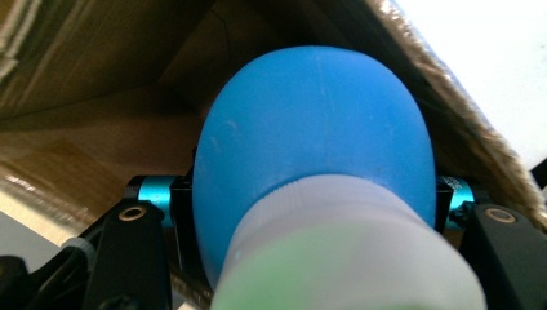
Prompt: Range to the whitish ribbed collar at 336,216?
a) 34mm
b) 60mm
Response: b) 60mm

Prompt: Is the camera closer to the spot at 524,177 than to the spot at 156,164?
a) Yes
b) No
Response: a) Yes

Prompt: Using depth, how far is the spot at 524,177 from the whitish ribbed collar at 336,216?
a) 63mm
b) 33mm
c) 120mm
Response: a) 63mm

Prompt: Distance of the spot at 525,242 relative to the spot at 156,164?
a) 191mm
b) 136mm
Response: b) 136mm

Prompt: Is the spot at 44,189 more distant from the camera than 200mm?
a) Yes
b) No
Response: b) No

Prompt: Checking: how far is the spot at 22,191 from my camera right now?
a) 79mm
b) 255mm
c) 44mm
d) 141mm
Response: a) 79mm

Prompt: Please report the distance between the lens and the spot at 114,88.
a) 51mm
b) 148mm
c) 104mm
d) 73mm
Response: b) 148mm

